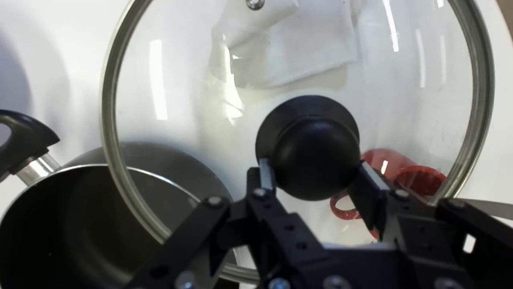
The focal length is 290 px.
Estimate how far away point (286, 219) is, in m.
0.101
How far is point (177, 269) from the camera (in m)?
0.085
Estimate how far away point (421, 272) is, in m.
0.076
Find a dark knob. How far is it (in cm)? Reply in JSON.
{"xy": [314, 154], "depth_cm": 14.0}
